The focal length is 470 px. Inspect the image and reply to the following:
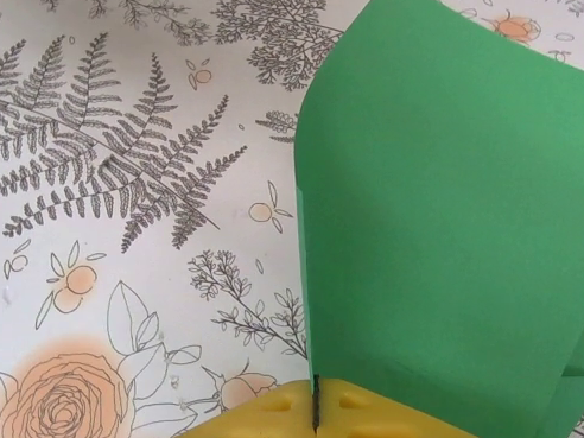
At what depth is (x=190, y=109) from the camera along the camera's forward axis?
198mm

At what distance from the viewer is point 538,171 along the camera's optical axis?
140 millimetres

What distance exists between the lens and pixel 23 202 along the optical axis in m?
0.179

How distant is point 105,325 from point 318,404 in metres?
0.103

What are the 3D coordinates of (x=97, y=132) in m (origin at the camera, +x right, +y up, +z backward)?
(-0.080, 0.036, -0.194)

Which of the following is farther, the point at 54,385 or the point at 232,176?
the point at 232,176

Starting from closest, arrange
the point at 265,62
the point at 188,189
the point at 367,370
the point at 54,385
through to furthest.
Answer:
the point at 367,370, the point at 54,385, the point at 188,189, the point at 265,62

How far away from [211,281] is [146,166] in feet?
0.186

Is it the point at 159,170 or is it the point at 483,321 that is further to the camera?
the point at 159,170

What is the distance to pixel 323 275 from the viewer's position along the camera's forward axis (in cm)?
13.3

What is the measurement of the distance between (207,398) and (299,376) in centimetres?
2.9

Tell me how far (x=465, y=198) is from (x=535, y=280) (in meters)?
0.031

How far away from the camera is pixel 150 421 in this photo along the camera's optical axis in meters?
0.141

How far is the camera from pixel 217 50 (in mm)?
213

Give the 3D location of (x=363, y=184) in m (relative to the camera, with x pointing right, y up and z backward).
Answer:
(0.022, 0.010, -0.140)

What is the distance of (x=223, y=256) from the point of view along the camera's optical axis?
0.543 ft

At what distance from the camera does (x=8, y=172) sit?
186mm

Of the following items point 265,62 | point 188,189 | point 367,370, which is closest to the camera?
point 367,370

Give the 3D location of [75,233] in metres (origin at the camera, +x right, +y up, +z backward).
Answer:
(-0.079, -0.005, -0.172)

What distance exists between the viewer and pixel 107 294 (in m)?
0.161

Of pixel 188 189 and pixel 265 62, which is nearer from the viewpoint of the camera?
pixel 188 189

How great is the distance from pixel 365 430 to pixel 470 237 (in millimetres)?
82

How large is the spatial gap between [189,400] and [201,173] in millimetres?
83
